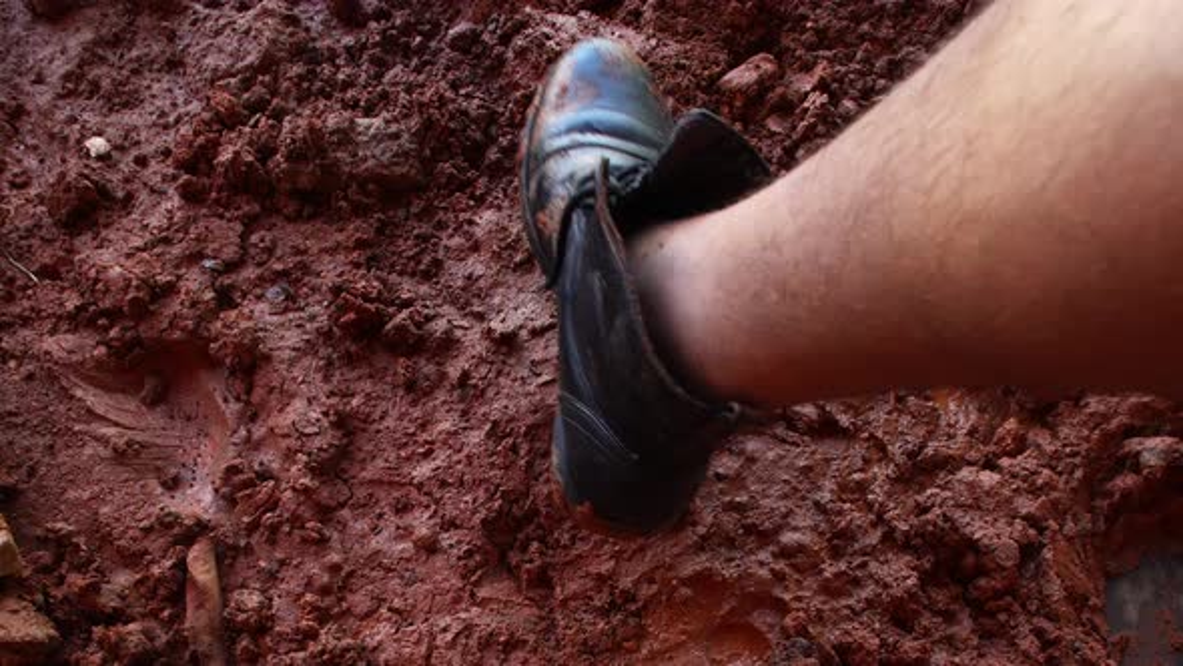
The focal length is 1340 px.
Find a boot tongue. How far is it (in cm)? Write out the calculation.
Pixel: (692, 173)
Endpoints: (616, 219), (748, 143)
Size in pixels = sqrt((748 - 616)^2 + (219 - 143)^2) = 152 px
Actual size: about 9.0 cm
Distance from the camera = focal length * actual size / size in pixels = 1340 * 9.0 / 152 = 79.3 cm
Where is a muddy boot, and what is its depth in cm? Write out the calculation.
Pixel: (586, 269)
Endpoints: (606, 41), (630, 530)
Size in pixels = sqrt((630 - 606)^2 + (530 - 41)^2) = 490 px
Actual size: about 29.1 cm
Distance from the camera = focal length * actual size / size in pixels = 1340 * 29.1 / 490 = 79.6 cm
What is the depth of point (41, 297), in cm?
96.2
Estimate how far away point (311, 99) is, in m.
1.05
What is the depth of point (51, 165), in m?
1.03
